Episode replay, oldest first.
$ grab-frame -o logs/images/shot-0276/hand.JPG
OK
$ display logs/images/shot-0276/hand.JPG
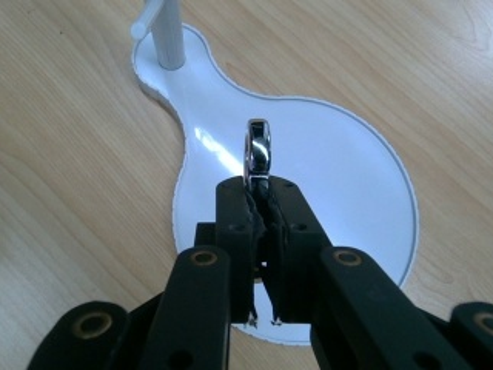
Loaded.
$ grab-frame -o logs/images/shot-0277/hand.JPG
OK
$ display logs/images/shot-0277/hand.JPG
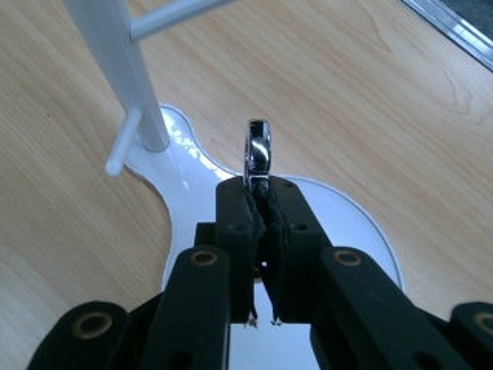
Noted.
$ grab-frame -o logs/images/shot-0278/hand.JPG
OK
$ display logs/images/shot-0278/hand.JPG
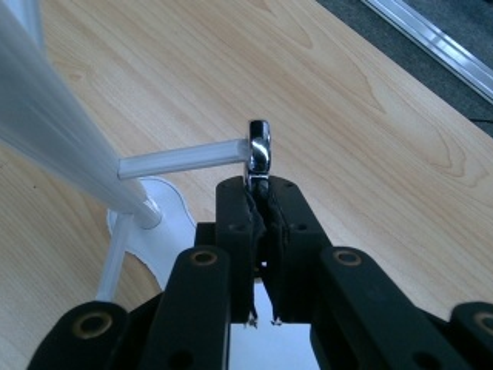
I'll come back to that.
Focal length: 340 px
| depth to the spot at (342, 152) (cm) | 28.2 |
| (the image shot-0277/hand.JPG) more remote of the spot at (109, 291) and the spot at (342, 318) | spot at (109, 291) |
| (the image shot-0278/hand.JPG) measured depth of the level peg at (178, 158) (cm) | 8.9 |
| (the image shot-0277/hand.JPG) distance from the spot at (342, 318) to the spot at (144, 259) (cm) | 20.4 |
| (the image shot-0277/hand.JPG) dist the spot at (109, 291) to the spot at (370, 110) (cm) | 24.8 |
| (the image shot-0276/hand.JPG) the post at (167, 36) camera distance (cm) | 20.9 |
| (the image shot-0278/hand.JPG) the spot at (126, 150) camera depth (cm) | 26.2 |
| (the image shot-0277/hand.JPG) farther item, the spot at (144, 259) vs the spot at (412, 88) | spot at (412, 88) |
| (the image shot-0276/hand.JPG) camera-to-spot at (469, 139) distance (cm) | 27.0 |
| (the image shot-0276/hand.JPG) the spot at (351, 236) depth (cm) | 23.3 |
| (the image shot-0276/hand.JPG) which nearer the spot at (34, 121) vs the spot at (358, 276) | spot at (358, 276) |
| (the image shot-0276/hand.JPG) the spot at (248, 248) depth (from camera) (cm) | 7.8 |
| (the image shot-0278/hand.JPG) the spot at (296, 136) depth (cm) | 28.0 |
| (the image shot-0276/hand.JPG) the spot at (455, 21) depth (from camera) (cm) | 29.0 |
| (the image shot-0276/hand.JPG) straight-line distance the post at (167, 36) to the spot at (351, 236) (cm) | 18.0 |
